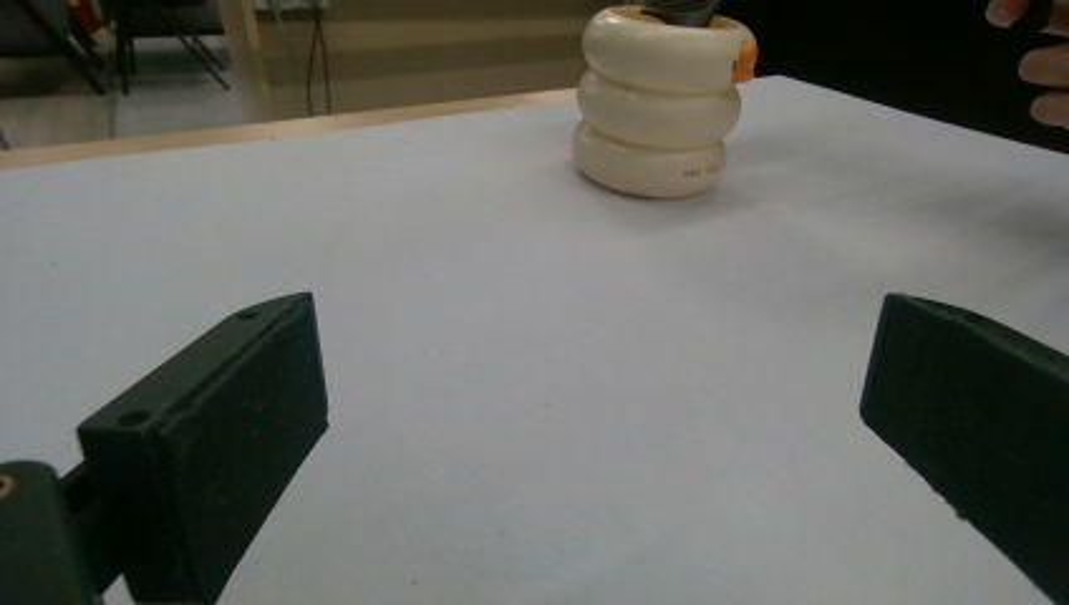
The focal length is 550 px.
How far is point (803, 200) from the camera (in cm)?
36.6
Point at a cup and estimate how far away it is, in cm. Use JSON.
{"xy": [659, 102], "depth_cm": 31.2}
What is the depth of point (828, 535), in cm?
16.3
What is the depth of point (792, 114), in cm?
52.9
